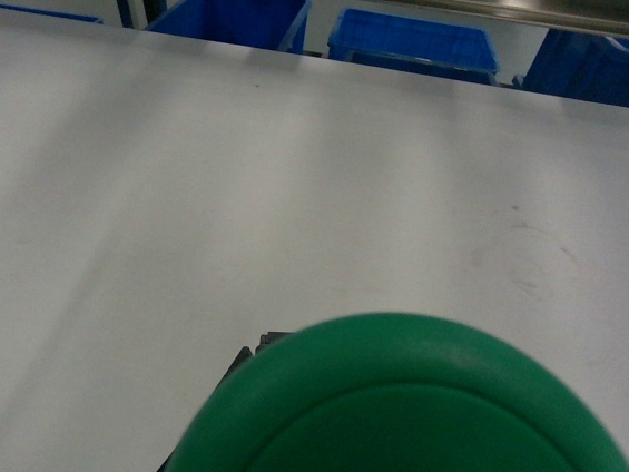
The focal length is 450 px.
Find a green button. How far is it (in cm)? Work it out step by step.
Pixel: (395, 431)
Edges: (195, 416), (596, 416)
Apparent size = 596 - 195 = 401 px
Physical size: about 6.0 cm
Depth = focal length * physical size / apparent size = 450 * 6.0 / 401 = 6.7 cm
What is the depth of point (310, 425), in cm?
6.3
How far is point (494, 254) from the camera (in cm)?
32.1
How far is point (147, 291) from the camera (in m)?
0.285
